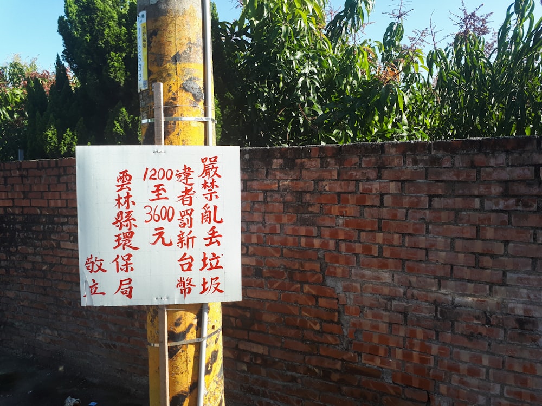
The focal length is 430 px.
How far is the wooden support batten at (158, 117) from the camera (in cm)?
183.1
